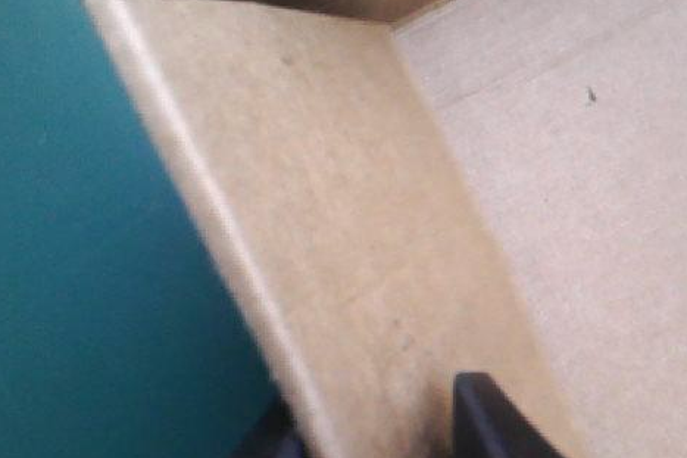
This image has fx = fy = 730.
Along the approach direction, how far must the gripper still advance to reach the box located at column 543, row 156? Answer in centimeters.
8.0cm
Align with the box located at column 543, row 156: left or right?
Right
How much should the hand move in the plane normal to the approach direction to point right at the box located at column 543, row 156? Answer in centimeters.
Right: 4.1cm, up: 2.6cm
